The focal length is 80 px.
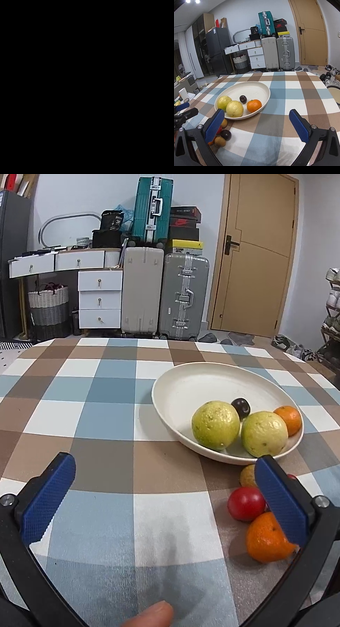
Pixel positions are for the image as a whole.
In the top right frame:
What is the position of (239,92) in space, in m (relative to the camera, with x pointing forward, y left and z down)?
(0.311, 0.070, 0.039)

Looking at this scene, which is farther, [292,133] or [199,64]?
[199,64]

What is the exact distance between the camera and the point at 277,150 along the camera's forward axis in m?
0.104

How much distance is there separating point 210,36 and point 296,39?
2.177m

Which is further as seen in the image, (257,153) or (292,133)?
(292,133)

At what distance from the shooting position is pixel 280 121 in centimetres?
16.6

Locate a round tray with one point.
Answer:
[338,95]

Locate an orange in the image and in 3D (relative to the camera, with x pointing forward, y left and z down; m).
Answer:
(254, 105), at (0.185, 0.007, 0.055)

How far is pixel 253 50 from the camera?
1565 mm

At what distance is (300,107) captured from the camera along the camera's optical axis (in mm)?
188

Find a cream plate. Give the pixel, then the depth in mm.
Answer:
(259, 88), 304 mm

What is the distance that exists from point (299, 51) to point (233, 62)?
5.686 ft

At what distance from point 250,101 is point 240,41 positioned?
6.885 feet

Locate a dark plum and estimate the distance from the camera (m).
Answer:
(243, 99), 0.242 m

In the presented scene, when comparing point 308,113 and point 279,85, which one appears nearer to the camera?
point 308,113

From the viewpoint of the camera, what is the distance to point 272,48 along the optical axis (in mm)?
1444

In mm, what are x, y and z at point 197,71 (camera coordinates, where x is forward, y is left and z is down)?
(2330, 2257, -470)

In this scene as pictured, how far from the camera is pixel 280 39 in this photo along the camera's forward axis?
130.0cm

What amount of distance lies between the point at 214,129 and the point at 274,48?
1.603m

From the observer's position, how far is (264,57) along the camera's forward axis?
5.223ft

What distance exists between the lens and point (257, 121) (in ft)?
0.596
